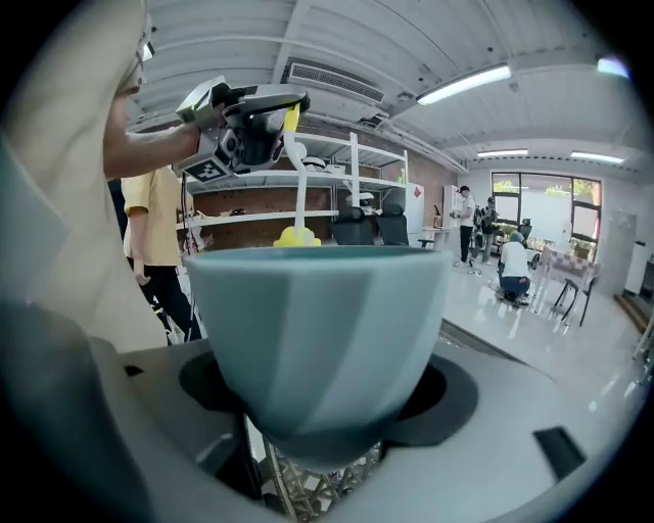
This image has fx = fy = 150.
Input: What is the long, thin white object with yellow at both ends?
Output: It looks like a cleaning brush.
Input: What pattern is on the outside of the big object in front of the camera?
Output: Slanted, swirling ridges
Input: Where along the depth axis is the cup at (x=318, y=336), counting from the camera? Roughly is fine. Reply in plain English.
Output: The distance between the lens and the cup at (x=318, y=336) is 3 in.
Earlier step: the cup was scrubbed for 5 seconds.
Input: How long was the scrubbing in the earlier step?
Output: 5 seconds
Input: does the spot at (x=208, y=293) sit further than 2 in away from the lens
Output: yep
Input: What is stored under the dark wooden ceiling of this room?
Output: The ceiling is white, not dark wood.
